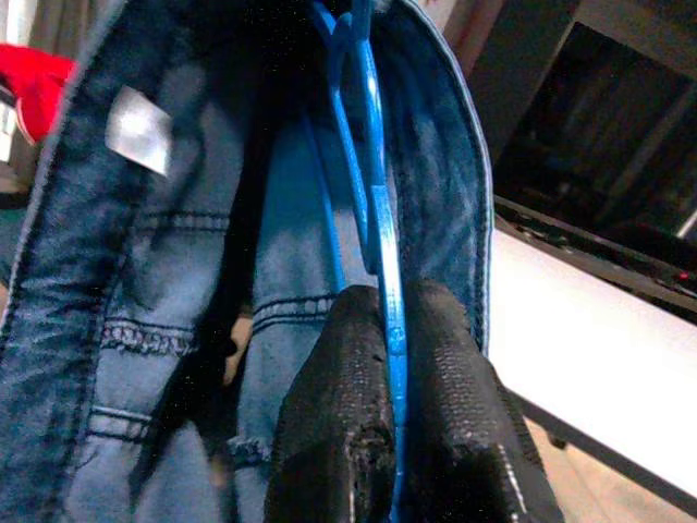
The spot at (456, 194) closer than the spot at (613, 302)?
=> yep
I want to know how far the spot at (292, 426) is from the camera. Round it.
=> ~0.06 metres
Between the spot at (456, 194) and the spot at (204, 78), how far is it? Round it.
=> ~0.11 metres
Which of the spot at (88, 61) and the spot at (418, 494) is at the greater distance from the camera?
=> the spot at (88, 61)
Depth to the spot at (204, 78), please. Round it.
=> ~0.17 metres
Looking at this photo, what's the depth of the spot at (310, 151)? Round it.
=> ~0.18 metres
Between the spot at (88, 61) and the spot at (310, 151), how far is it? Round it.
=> ~0.08 metres
